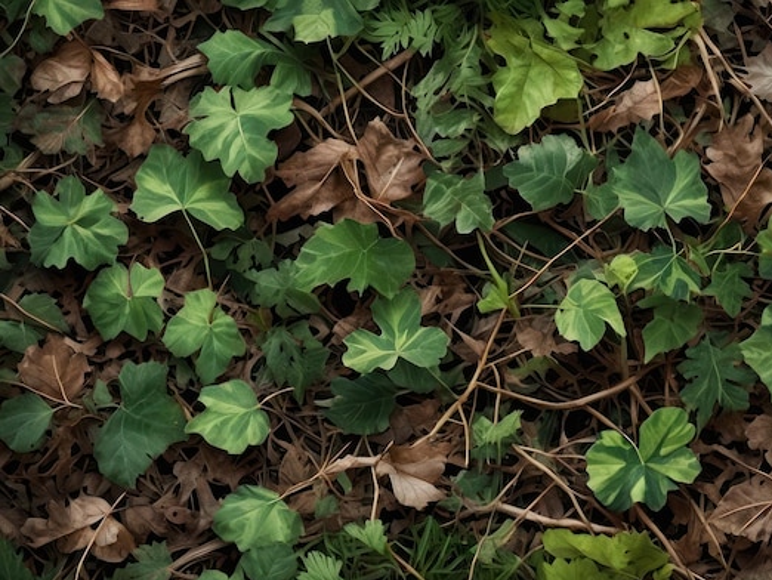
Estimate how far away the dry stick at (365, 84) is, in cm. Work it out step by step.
Endpoints: (320, 113), (413, 50)
Actual span ≈ 6.8 cm
Span in pixels = √((413 - 320)² + (113 - 50)²) = 112 px
Focal length ≈ 2510 px
Distance = focal length · actual span / span in pixels = 2510 · 6.8 / 112 = 152.4 cm
